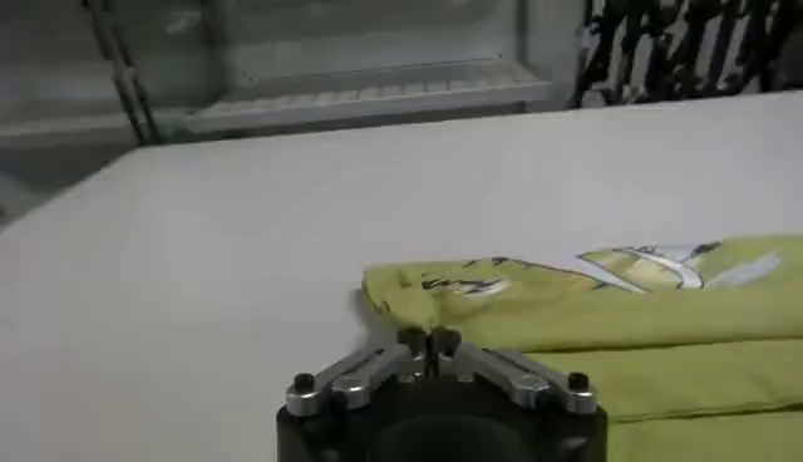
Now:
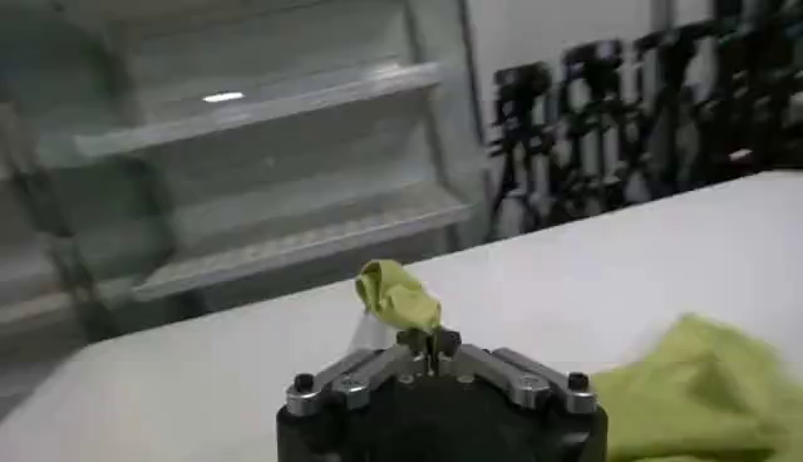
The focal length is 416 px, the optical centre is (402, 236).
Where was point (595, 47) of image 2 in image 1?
out of view
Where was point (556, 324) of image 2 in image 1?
[661, 188]
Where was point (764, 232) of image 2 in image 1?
out of view
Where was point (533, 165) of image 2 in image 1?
[636, 47]
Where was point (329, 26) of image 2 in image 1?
out of view
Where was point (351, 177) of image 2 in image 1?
[422, 38]
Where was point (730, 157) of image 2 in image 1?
out of view
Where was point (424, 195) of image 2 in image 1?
[499, 66]
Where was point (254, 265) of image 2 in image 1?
[309, 112]
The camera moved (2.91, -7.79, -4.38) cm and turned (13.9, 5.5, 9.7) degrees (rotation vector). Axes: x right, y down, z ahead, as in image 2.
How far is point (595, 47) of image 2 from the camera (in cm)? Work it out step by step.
In image 1: out of view, so can't triangulate
Depth ~ 122.1 cm
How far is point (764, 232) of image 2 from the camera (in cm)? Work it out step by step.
In image 1: out of view, so can't triangulate
Depth ~ 52.0 cm
